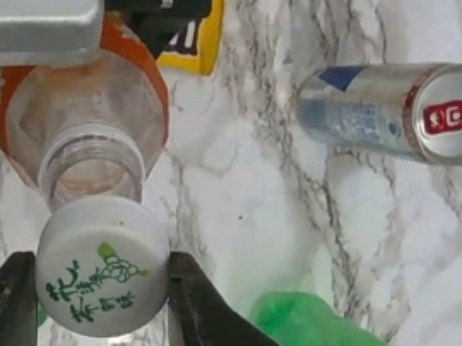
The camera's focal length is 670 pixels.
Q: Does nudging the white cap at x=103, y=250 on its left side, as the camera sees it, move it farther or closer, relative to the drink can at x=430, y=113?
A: Closer.
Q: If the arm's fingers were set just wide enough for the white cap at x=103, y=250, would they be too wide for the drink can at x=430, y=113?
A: No.
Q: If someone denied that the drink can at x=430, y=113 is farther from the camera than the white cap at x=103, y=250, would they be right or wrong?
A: Wrong.
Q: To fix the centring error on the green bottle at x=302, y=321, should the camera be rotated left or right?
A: Right.
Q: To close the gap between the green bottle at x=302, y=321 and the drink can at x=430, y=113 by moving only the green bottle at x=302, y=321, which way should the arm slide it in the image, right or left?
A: Right.
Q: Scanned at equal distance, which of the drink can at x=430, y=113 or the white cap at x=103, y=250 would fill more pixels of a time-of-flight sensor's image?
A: The drink can.
